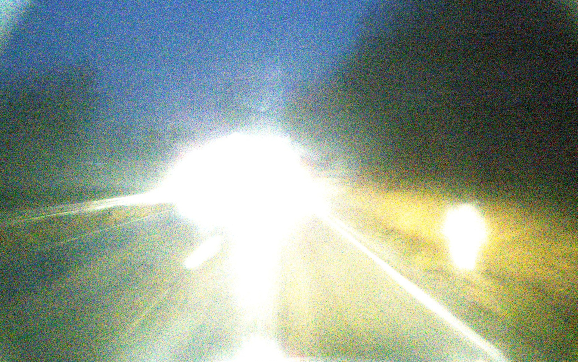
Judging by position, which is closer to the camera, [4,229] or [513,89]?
[4,229]

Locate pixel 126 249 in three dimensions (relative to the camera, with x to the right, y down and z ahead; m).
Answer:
(-3.49, 1.43, 10.15)

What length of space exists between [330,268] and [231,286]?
1.98 m

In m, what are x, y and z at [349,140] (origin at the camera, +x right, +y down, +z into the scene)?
(5.58, -3.60, 49.09)

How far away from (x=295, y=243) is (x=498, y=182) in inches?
218

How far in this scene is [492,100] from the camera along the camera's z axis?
58.6 feet

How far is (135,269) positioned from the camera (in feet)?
26.9

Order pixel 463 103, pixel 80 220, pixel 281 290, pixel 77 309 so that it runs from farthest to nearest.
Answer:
pixel 463 103
pixel 80 220
pixel 281 290
pixel 77 309

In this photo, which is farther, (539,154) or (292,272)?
(539,154)

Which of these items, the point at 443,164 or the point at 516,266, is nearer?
the point at 516,266

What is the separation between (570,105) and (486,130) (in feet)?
10.2

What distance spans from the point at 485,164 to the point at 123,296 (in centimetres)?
1277

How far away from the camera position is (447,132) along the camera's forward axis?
20.5 metres

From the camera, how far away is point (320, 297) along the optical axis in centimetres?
650

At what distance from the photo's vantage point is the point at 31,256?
977cm

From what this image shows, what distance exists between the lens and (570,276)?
6.21 meters

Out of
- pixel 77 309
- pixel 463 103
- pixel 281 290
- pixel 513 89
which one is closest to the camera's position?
pixel 77 309

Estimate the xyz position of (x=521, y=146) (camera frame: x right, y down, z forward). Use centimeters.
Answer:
(688, -90, 1465)

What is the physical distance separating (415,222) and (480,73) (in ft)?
24.1

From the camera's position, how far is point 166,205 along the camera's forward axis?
25.3m

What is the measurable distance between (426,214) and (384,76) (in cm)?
2228

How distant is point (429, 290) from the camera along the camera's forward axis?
6927 mm

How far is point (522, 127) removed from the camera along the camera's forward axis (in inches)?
563
